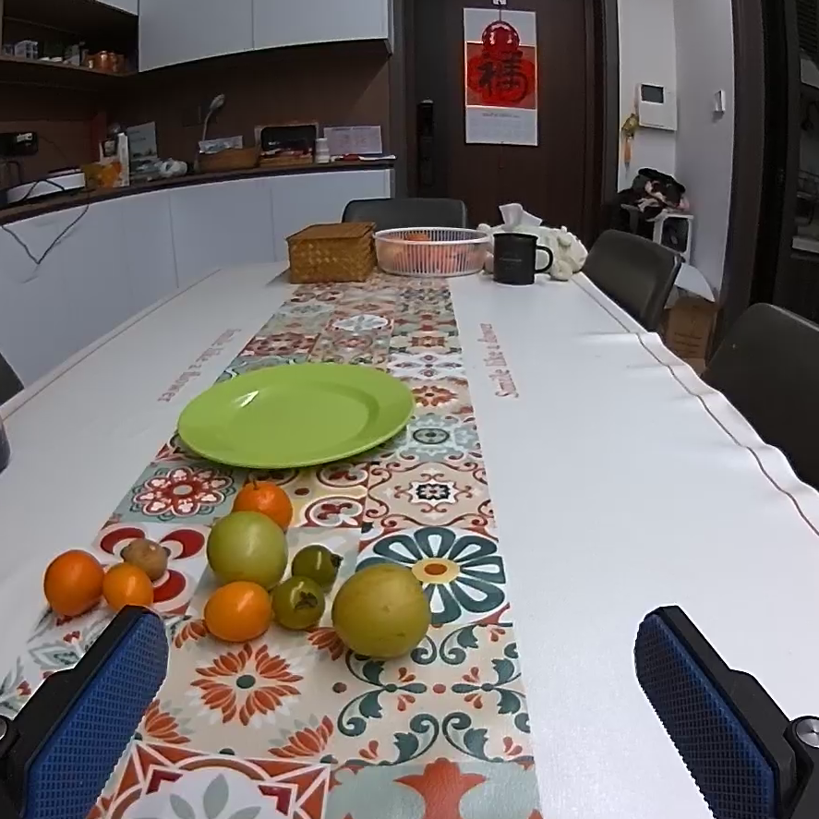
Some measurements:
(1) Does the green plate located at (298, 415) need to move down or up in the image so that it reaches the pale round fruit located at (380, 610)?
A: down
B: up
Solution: A
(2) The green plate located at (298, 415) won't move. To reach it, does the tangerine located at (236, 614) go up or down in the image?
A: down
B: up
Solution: B
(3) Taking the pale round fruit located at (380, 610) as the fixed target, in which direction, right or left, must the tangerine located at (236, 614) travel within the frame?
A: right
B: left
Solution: A
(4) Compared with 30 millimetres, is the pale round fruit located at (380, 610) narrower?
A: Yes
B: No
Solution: B
